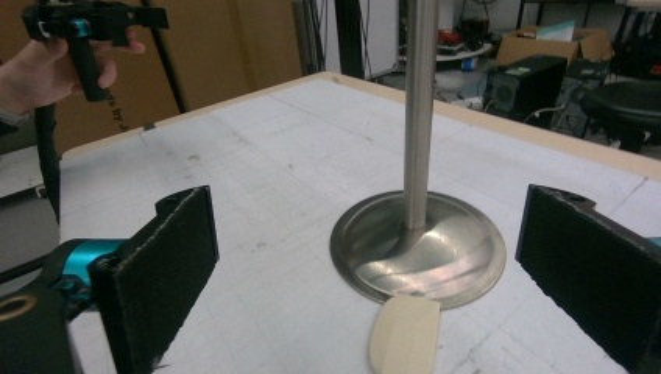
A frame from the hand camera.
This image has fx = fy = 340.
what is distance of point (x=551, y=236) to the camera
approx. 8.1 centimetres

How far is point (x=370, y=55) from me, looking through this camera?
approx. 278.4 centimetres

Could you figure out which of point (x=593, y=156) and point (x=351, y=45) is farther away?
point (x=351, y=45)

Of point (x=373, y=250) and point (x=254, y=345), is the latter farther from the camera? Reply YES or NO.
NO

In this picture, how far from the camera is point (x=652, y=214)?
approx. 29.2 centimetres

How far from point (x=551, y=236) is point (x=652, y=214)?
approx. 30.9 centimetres

